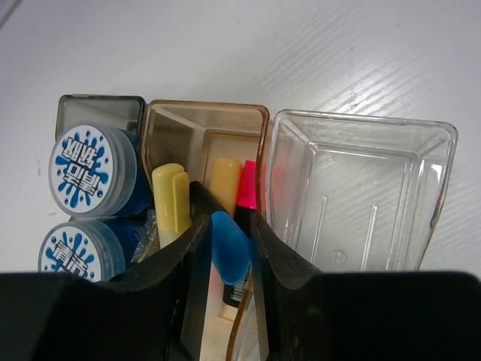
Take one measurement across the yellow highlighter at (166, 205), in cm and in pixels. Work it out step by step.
True span: about 2.2 cm
Endpoints: (154, 207), (189, 203)
Apparent span = sqrt((189 - 154)^2 + (207 - 203)^2) = 35 px
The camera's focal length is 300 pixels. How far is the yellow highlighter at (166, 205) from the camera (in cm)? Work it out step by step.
Depth = focal length * true span / apparent span = 300 * 2.2 / 35 = 18.9 cm
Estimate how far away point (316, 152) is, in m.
0.20
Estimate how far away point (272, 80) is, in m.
0.22
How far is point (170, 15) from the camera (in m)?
0.26
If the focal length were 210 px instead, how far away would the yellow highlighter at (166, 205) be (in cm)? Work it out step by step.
Depth = focal length * true span / apparent span = 210 * 2.2 / 35 = 13.2 cm
